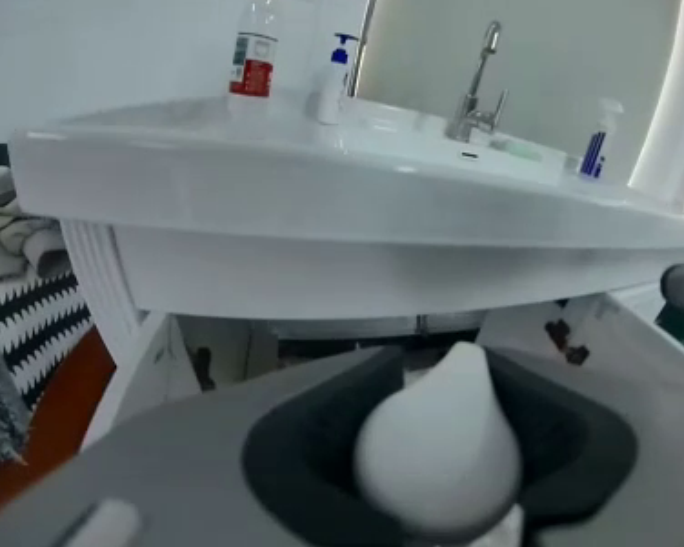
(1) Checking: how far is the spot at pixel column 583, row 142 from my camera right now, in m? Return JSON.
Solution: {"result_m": 0.733}
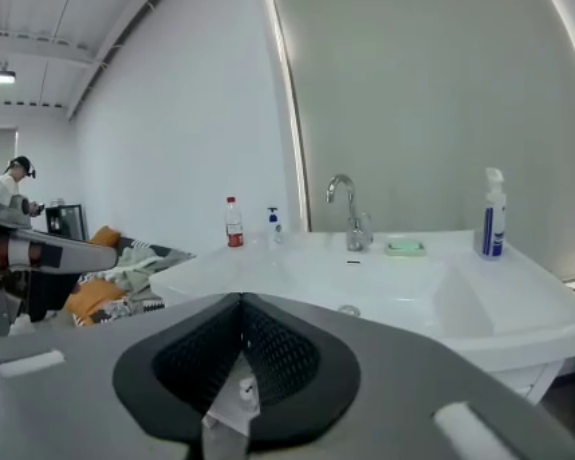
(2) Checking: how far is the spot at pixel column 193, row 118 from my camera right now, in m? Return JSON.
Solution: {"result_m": 0.906}
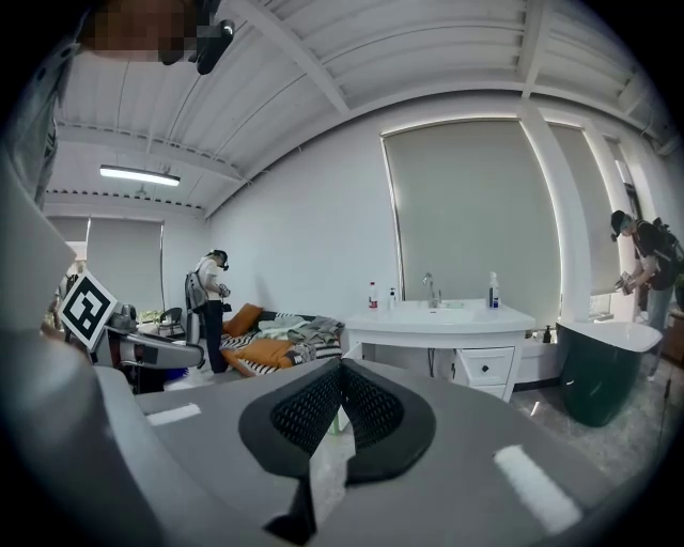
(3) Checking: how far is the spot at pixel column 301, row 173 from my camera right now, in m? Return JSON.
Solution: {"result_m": 1.682}
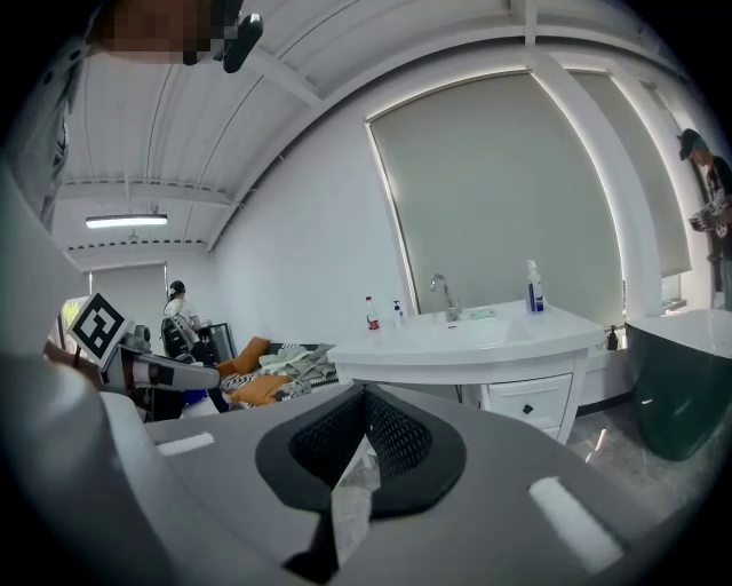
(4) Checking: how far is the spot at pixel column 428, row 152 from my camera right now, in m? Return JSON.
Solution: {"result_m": 0.984}
